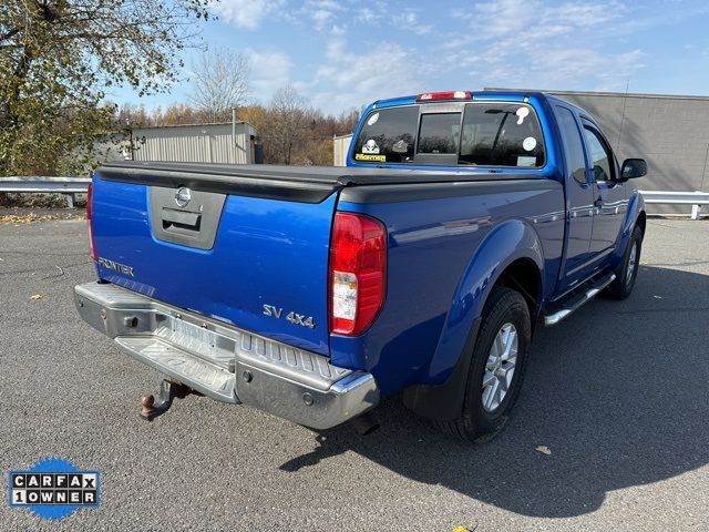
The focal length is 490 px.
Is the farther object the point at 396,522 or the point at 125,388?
the point at 125,388

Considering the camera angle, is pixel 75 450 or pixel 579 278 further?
pixel 579 278

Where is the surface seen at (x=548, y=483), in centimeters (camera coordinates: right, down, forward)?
(102, 114, 255)

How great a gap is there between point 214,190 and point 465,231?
121 cm

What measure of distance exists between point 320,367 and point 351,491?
86 centimetres

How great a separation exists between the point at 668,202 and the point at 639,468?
12.5m

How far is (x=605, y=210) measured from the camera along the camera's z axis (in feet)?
14.5

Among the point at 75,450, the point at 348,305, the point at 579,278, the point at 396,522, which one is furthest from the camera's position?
the point at 579,278

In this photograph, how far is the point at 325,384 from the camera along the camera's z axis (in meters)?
1.91

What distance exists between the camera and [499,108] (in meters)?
3.89

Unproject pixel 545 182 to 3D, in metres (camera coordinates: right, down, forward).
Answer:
(1.29, -0.56, 3.29)

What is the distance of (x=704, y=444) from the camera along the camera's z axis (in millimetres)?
2936

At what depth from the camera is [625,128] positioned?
555 inches

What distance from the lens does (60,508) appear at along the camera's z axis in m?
2.32

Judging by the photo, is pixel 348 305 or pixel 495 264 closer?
pixel 348 305

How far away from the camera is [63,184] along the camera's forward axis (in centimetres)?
1158

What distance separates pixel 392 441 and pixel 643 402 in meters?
1.88

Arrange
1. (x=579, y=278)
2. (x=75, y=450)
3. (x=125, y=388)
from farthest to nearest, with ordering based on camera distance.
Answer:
(x=579, y=278), (x=125, y=388), (x=75, y=450)

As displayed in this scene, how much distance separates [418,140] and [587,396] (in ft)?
8.20

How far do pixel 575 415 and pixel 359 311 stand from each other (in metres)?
2.11

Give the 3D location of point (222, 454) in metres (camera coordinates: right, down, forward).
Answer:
(-0.74, 1.05, 2.72)

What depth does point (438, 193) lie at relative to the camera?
2207 millimetres

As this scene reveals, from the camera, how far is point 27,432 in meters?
2.84
